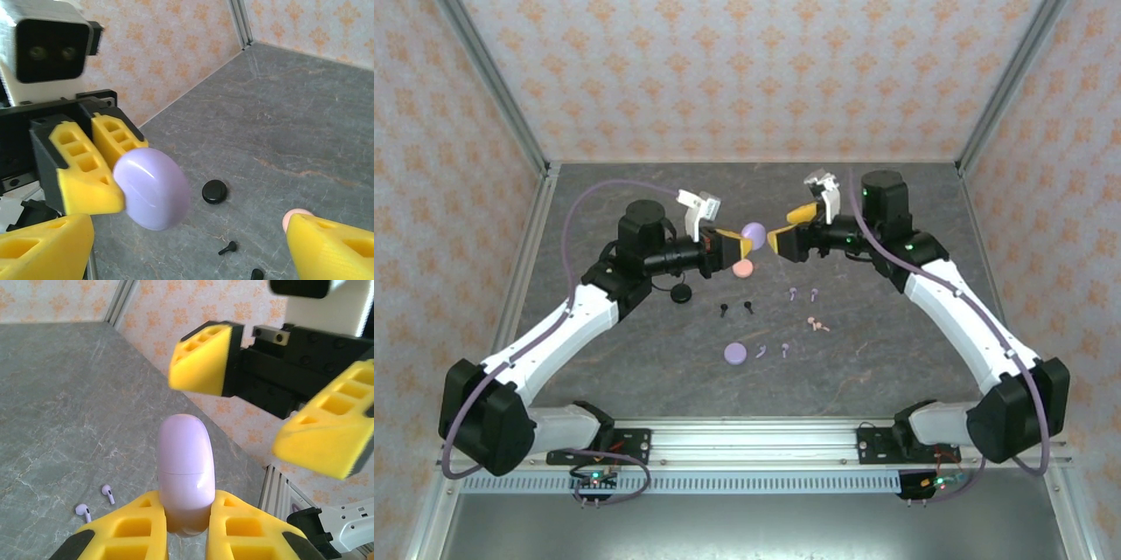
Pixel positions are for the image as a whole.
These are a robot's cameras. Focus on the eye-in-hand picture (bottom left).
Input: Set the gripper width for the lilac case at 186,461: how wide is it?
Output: Roughly 1.9 cm.
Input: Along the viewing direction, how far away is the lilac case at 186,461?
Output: Approximately 7.6 cm.
